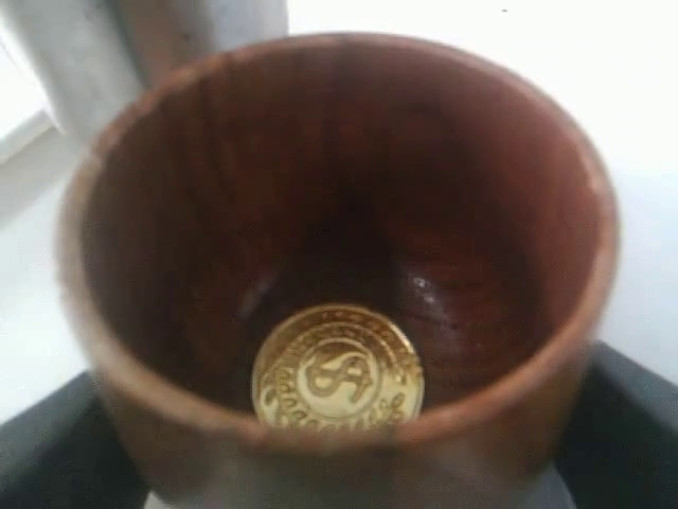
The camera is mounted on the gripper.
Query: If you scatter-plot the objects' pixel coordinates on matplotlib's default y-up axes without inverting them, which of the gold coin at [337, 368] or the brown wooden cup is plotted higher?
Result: the gold coin
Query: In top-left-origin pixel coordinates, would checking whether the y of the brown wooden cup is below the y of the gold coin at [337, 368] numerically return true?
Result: yes
